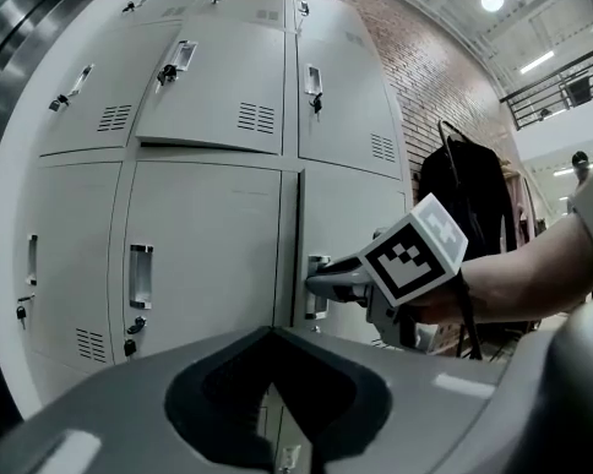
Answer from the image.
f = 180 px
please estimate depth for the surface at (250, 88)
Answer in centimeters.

30.5

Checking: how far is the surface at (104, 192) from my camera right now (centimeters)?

21.2

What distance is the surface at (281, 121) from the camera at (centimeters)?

32.6

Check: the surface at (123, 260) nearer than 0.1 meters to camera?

no

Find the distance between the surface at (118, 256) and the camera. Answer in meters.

0.217

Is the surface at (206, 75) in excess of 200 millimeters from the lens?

yes

